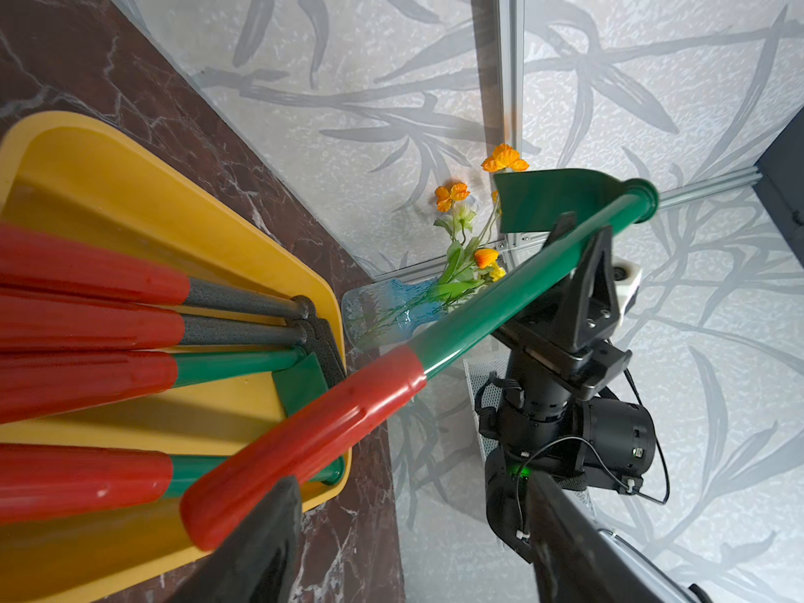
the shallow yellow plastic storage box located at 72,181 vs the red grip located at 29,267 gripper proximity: the red grip
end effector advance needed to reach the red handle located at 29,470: 0.027 metres
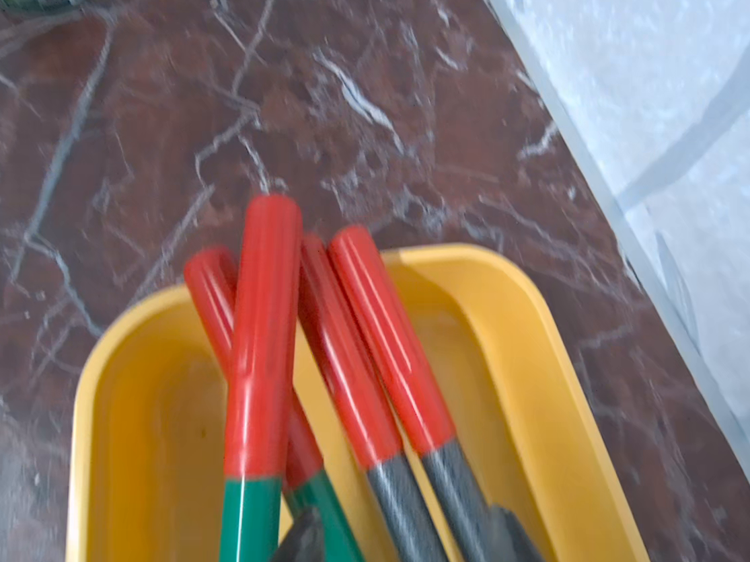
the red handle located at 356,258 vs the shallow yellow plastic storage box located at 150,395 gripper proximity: the red handle
